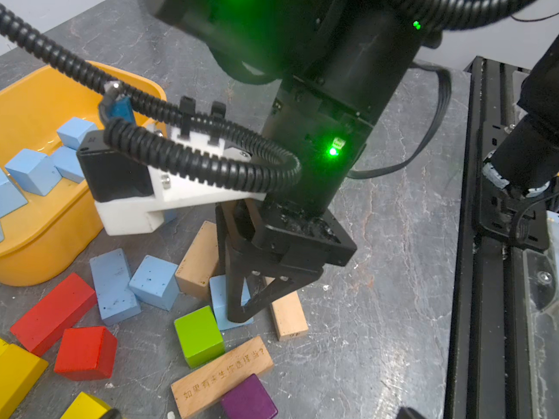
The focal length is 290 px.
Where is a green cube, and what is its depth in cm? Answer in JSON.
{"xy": [200, 336], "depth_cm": 21.6}
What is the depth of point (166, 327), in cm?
24.8
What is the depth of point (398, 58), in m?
0.13
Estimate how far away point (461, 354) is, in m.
0.25
